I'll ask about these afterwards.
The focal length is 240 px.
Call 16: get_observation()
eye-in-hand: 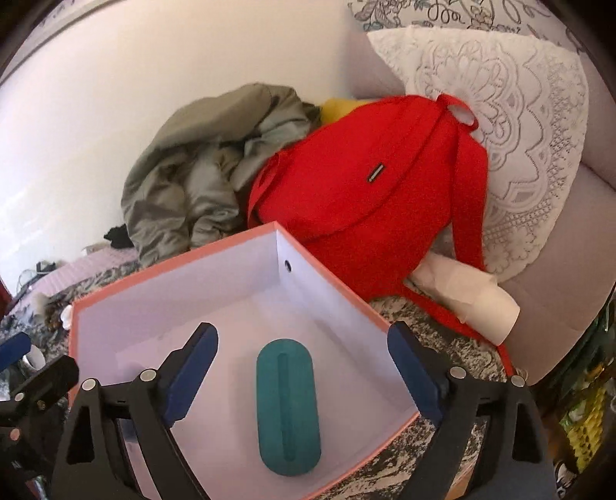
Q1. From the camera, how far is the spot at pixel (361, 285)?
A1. approx. 381 mm

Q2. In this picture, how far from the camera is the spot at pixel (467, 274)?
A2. approx. 331 mm

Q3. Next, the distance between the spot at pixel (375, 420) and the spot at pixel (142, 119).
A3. approx. 823 mm

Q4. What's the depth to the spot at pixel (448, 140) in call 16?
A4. approx. 314 mm

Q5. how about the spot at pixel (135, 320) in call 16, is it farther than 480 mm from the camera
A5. no

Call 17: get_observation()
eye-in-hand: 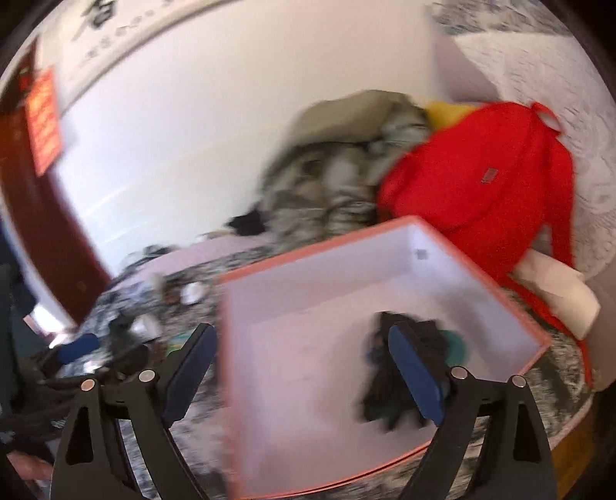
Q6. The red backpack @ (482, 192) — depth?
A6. approx. 307 mm

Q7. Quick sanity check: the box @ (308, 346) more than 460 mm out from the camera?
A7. no

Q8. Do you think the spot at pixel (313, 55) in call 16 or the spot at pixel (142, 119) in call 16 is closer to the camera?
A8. the spot at pixel (142, 119) in call 16

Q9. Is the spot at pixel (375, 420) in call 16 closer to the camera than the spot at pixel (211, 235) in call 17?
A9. yes

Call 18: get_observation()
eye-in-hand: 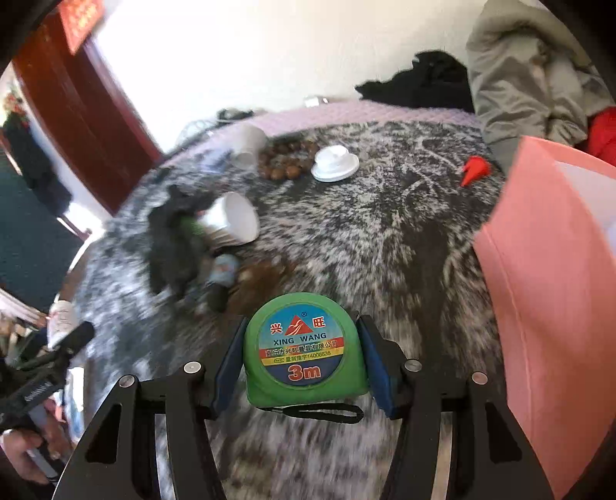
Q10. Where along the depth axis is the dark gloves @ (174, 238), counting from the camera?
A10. approx. 224 mm

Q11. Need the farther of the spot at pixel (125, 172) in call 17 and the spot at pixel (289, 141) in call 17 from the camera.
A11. the spot at pixel (125, 172) in call 17

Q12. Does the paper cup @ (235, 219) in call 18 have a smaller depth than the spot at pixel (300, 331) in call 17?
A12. yes

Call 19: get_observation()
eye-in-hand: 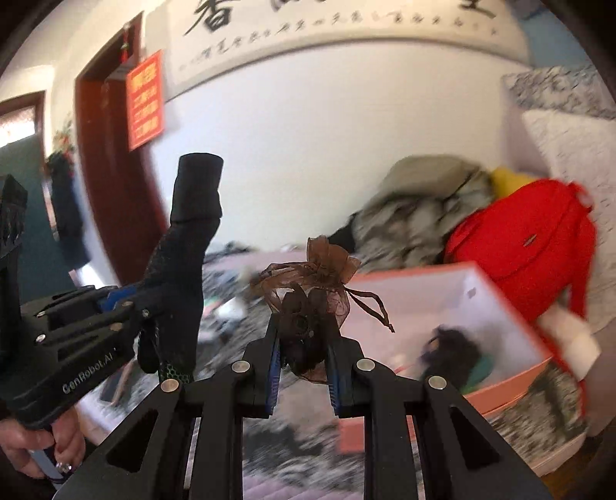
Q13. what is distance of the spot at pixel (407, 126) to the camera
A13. approx. 691 mm

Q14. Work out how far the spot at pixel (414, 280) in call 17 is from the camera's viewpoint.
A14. approx. 371 mm

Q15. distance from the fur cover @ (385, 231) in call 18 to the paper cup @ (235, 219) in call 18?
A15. approx. 152 mm

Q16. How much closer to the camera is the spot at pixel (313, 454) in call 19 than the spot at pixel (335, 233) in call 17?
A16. 200 mm

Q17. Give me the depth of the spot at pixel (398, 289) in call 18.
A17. approx. 184 mm

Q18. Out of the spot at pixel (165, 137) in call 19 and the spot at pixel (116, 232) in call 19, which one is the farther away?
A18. the spot at pixel (116, 232) in call 19

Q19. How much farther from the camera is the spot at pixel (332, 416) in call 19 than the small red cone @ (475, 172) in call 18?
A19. 99 mm

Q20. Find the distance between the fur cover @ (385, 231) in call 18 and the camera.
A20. approx. 220 mm

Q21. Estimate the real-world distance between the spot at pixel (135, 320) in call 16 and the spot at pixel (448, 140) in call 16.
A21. approx. 580 mm

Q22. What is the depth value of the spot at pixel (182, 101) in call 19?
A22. approx. 788 mm

